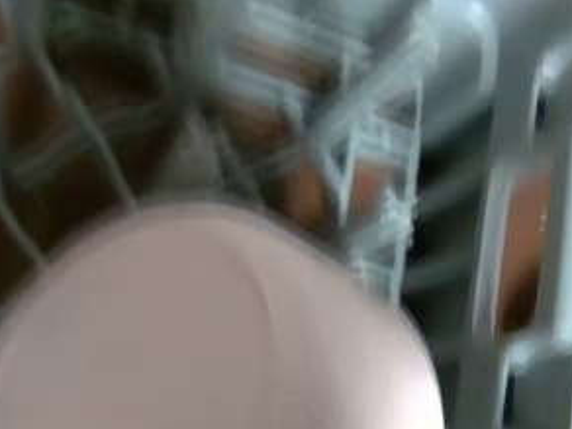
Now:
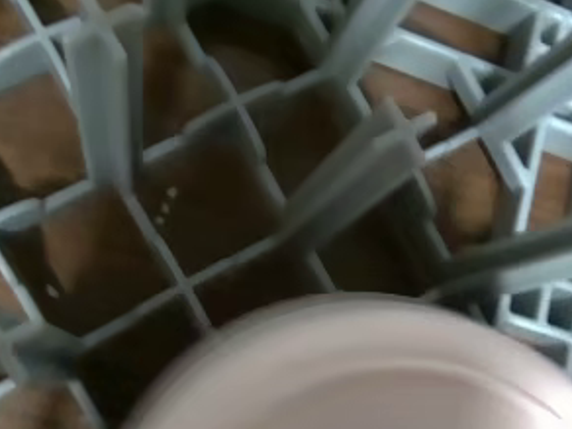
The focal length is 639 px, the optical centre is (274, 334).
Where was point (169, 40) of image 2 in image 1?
[32, 71]
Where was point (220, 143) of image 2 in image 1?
[80, 157]
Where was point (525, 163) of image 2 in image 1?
[341, 169]
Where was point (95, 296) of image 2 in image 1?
out of view
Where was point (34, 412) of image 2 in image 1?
out of view
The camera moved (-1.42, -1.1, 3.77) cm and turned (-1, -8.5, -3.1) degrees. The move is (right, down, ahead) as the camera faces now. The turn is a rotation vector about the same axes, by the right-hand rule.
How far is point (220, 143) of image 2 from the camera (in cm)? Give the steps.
Same point in image 1: (80, 157)
Lens distortion: small
Corrected for the turn = (80, 157) rotated by (1, 8.5, 3.1) degrees = (189, 143)
Parallax in x = 189 − 220 = -31 px
Pixels from centre = 189 − 274 = -85 px
Depth = (focal length × move right − pixels from centre × move ahead) ÷ parallax = (639 × (-1.42) − (-85) × 3.77) ÷ (-31) = (-907.38 − (-320.45)) ÷ (-31) = -586.93 ÷ (-31) = 18.9 cm
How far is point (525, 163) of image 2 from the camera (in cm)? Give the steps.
Same point in image 1: (341, 169)
Lens distortion: small
Corrected for the turn = (341, 169) rotated by (1, 8.5, 3.1) degrees = (449, 159)
Parallax in x = 449 − 525 = -76 px
Pixels from centre = 449 − 274 = 175 px
Depth = (focal length × move right − pixels from centre × move ahead) ÷ parallax = (639 × (-1.42) − 175 × 3.77) ÷ (-76) = (-907.38 − 659.75) ÷ (-76) = -1567.13 ÷ (-76) = 20.6 cm
